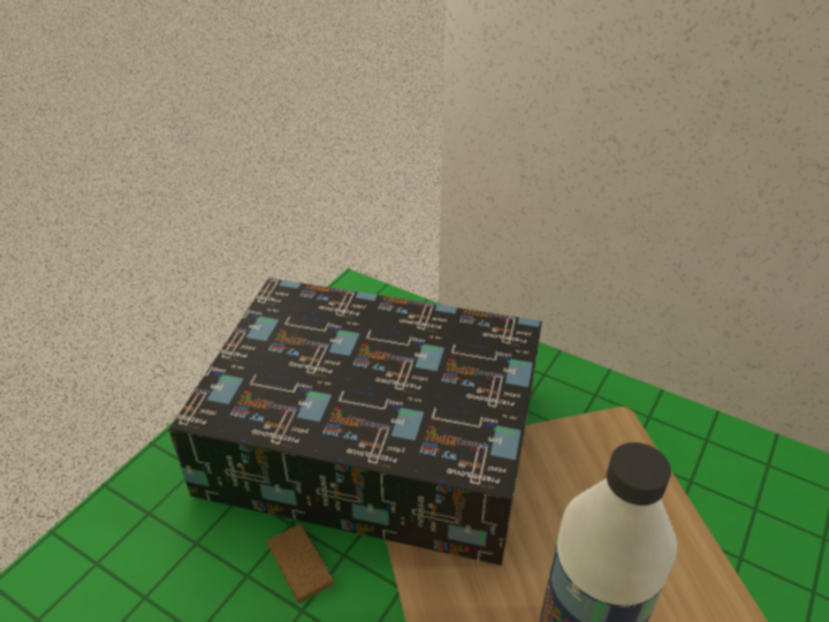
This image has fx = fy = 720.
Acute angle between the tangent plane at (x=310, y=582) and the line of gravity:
90 degrees
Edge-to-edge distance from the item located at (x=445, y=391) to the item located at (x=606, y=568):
47 millimeters
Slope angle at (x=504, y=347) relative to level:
0 degrees
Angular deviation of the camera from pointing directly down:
50 degrees
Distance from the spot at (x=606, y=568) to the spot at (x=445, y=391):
211 millimeters
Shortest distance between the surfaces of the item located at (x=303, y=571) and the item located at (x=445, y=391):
5 millimeters
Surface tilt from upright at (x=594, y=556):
25 degrees
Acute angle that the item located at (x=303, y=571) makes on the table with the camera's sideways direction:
58 degrees
